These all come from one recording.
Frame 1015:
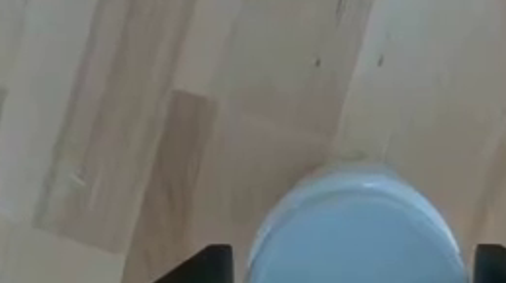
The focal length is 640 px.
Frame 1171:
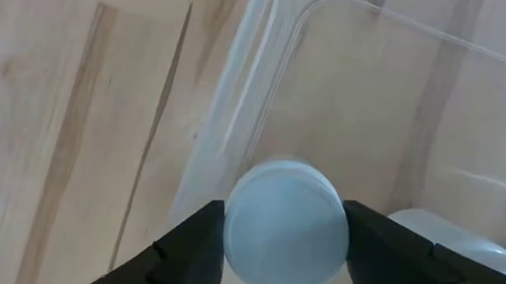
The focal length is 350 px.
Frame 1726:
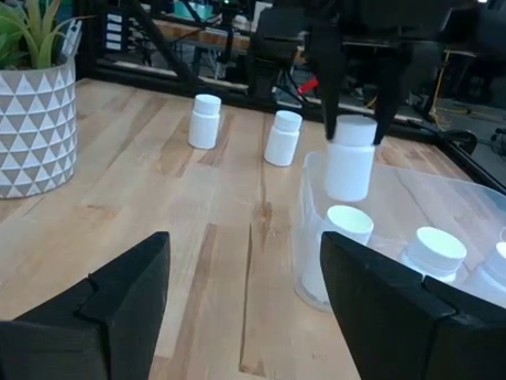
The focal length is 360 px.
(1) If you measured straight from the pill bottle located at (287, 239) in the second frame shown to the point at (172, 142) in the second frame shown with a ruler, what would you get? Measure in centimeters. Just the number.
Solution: 9.7
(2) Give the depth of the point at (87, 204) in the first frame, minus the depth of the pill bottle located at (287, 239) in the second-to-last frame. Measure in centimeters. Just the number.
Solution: 8.2
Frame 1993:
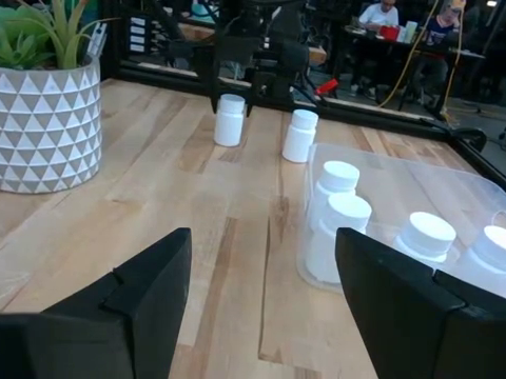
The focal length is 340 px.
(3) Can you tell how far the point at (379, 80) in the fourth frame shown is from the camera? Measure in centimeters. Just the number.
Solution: 381.2
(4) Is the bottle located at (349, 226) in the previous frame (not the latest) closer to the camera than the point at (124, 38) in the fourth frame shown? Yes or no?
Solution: yes
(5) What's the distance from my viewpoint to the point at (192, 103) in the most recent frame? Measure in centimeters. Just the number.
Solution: 68.9
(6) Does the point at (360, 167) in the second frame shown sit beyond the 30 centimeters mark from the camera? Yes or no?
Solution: no
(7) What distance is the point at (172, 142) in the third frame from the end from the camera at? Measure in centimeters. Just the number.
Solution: 17.4
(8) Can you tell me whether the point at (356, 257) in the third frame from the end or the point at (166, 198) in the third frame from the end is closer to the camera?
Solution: point at (356, 257) in the third frame from the end
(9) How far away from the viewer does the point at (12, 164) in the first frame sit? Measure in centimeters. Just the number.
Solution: 17.9
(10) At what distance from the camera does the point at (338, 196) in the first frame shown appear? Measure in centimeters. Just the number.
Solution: 9.6
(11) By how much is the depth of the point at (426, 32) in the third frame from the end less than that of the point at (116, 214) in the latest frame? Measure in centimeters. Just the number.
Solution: 16.9
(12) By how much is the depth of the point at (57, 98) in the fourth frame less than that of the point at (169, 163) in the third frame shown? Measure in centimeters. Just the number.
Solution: 16.7
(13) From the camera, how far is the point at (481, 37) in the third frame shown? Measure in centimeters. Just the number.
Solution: 26.4
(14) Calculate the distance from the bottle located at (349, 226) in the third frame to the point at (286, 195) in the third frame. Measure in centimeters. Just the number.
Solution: 19.6
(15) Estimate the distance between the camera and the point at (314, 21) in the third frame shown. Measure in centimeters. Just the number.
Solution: 27.1
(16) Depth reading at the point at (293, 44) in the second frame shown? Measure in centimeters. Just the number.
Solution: 17.2
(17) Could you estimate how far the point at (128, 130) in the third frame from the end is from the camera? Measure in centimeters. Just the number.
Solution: 17.5
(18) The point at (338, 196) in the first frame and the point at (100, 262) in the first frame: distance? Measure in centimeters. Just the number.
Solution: 10.0
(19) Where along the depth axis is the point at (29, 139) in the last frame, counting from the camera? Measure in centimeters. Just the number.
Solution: 30.7
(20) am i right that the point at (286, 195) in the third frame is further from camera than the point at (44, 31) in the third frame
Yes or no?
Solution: yes
